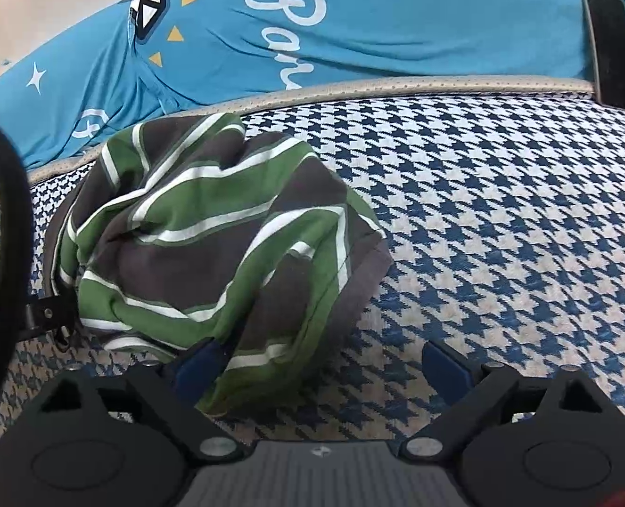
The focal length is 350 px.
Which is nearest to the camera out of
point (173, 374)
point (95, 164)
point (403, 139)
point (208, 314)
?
point (173, 374)

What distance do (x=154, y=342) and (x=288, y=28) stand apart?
32.7 cm

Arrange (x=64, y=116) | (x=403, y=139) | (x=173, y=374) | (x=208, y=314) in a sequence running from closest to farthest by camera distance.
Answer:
(x=173, y=374) → (x=208, y=314) → (x=403, y=139) → (x=64, y=116)

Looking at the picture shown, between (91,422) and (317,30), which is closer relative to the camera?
(91,422)

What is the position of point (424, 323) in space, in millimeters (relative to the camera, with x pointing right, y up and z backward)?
(67, -42, -201)

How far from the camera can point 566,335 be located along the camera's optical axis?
170mm

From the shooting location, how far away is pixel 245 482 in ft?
0.157

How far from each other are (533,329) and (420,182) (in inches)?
5.38

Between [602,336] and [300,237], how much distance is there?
20.2cm

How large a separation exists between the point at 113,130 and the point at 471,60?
44.9 cm

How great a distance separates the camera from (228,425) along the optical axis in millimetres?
186

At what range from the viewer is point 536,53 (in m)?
0.303

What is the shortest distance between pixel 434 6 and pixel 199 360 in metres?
0.391

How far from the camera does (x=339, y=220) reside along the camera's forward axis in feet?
0.595

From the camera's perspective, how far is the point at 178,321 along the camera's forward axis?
175 millimetres

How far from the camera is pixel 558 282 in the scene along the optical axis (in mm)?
191

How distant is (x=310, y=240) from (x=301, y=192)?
0.090ft

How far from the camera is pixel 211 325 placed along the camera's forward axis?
0.568 ft

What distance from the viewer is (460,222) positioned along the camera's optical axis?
0.761 ft

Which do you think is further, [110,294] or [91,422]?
[110,294]

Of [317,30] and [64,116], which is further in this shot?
[64,116]

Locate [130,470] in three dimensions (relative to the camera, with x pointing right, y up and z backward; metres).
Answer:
(-0.031, -0.037, -0.046)

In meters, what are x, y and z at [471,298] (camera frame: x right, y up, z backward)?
(0.098, -0.028, -0.202)
